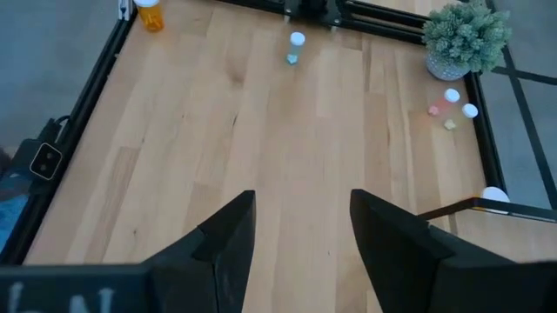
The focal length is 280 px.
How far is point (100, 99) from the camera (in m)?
0.474
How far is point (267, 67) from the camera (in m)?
0.554
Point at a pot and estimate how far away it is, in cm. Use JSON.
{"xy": [446, 69], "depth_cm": 56.7}
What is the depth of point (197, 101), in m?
0.501
